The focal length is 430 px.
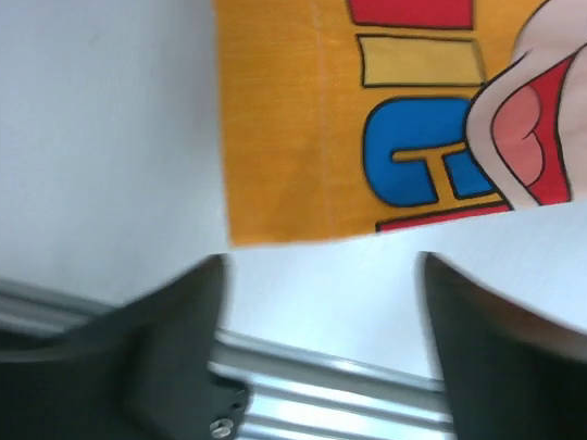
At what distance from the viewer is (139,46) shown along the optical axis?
226 mm

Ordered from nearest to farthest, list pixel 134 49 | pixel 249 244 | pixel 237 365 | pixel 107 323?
pixel 107 323
pixel 134 49
pixel 249 244
pixel 237 365

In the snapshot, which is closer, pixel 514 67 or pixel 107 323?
pixel 107 323

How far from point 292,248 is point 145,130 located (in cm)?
11.4

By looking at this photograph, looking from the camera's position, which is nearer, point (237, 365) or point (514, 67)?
point (514, 67)

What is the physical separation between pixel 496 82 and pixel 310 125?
4.40 inches

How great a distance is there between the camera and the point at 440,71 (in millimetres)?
234

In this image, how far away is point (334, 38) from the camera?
0.744 ft

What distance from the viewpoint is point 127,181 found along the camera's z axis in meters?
0.256

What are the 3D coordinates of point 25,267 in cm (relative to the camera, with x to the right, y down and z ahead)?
(-16.8, 3.0, 27.6)

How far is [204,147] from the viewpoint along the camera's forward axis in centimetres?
24.9

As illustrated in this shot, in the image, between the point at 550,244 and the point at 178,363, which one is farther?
the point at 550,244

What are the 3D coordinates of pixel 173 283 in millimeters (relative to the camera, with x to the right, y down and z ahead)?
(-32, 17, 115)

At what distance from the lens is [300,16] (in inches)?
8.75

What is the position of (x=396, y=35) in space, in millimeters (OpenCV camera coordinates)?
(56, -102, 227)

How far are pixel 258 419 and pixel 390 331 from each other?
12.6 centimetres

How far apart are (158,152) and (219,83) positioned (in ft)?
0.178

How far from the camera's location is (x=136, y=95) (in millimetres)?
236

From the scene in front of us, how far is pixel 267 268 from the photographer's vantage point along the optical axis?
0.285 meters

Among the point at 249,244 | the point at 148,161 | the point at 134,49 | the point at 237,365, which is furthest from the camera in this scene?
the point at 237,365

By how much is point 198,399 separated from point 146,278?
0.601 feet

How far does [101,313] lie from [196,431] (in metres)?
0.211

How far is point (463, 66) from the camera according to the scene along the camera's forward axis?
0.234 metres
